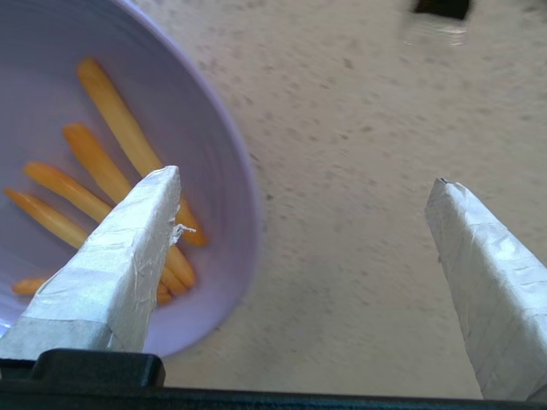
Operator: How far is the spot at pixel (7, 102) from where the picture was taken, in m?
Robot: The spot at pixel (7, 102) sits about 0.157 meters away.
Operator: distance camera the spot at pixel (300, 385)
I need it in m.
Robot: 0.252 meters from the camera.
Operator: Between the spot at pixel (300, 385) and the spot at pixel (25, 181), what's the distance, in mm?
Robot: Roughly 208 millimeters.
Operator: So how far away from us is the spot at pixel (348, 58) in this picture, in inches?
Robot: The depth is 5.7 inches.
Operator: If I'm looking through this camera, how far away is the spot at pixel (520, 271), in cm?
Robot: That's 8.5 centimeters.
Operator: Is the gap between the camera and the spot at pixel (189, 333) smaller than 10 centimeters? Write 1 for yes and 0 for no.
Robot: 0
